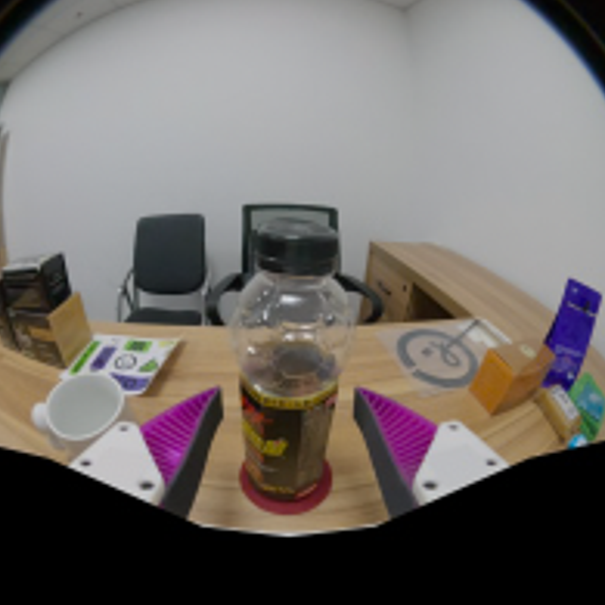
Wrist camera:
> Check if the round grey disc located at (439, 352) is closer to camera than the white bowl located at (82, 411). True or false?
false
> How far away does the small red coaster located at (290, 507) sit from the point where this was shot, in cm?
The small red coaster located at (290, 507) sits 19.2 cm from the camera.
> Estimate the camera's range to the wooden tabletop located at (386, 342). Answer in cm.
From where the picture was taken, the wooden tabletop located at (386, 342) is about 46.1 cm away.
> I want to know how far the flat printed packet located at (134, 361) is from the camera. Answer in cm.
From where the picture was taken, the flat printed packet located at (134, 361) is about 35.0 cm away.
